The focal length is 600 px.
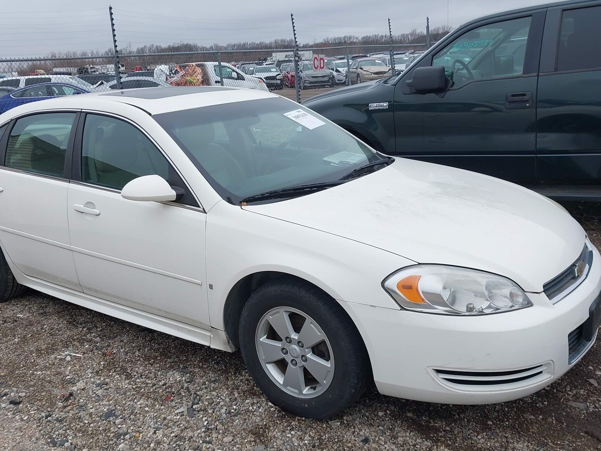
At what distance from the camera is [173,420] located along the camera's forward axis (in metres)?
2.96

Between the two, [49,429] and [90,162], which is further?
[90,162]

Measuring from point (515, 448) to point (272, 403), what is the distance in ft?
3.75

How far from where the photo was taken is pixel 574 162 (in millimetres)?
5233

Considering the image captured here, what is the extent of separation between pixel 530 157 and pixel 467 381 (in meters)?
3.38

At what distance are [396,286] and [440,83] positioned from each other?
3.58 meters

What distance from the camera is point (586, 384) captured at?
311 centimetres

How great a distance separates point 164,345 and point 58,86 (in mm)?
12367

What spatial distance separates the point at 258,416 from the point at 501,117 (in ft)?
12.2

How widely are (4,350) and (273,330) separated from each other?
197 cm

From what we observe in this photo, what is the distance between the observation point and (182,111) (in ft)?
11.6

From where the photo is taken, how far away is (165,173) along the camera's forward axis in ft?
10.6

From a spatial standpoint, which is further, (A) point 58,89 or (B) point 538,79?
(A) point 58,89

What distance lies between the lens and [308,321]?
2724 mm

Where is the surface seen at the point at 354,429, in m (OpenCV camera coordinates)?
(0.26, 0.97, 2.82)

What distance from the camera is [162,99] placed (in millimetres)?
3661

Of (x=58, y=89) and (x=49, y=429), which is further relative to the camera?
(x=58, y=89)

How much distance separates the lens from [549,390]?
10.0 feet

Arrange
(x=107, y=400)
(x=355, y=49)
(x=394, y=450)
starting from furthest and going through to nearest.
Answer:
1. (x=355, y=49)
2. (x=107, y=400)
3. (x=394, y=450)

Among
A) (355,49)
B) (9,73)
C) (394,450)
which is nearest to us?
(394,450)

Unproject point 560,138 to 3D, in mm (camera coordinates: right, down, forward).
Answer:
(2213, -741, 5253)

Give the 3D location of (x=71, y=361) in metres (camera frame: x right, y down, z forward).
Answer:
(-1.41, 0.83, 3.60)

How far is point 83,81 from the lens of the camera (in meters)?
15.7
